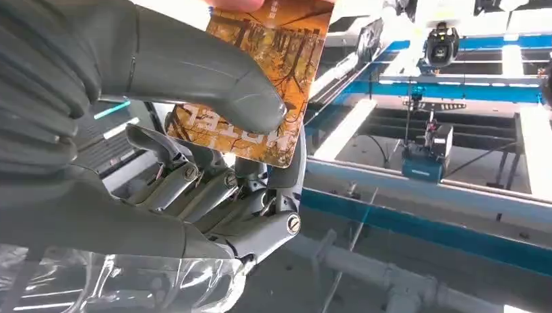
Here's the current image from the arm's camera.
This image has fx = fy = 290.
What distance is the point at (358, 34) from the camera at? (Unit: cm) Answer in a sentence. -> The distance from the camera to the point at (358, 34) is 497.9 cm.
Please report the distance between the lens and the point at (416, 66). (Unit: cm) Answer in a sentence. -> The point at (416, 66) lies at roughly 197.5 cm from the camera.
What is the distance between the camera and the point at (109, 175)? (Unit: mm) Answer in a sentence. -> Measured from the camera, the point at (109, 175) is 2657 mm away.
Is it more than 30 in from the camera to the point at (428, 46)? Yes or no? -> Yes
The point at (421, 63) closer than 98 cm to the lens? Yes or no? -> No
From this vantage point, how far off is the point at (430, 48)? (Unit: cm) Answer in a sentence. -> The camera sees the point at (430, 48) at a depth of 188.0 cm.
